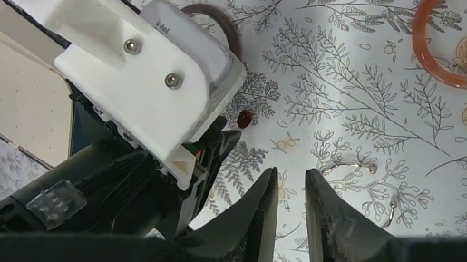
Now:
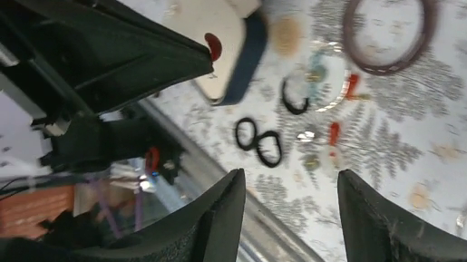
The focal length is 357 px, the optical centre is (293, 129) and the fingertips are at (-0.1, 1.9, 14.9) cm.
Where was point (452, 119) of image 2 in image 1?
[280, 115]
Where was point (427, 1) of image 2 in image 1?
[229, 25]
